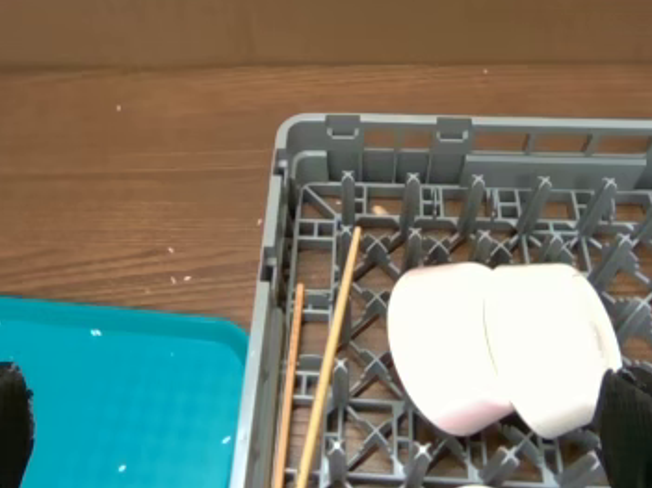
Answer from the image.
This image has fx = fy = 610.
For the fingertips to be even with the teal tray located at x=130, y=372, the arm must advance 31.1 centimetres.
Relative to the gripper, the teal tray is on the left.
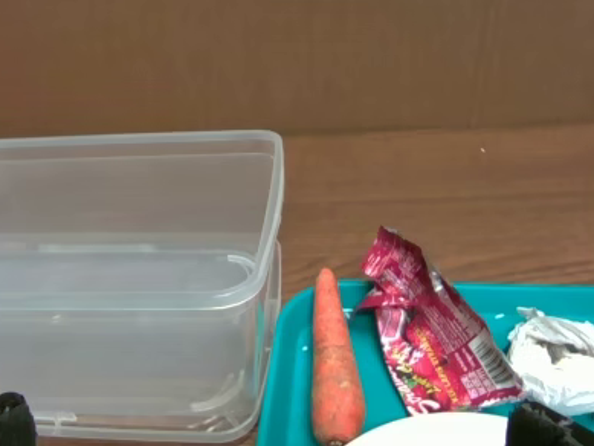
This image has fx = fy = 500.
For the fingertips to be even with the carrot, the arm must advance 13.2 centimetres.
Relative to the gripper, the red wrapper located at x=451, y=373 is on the right.
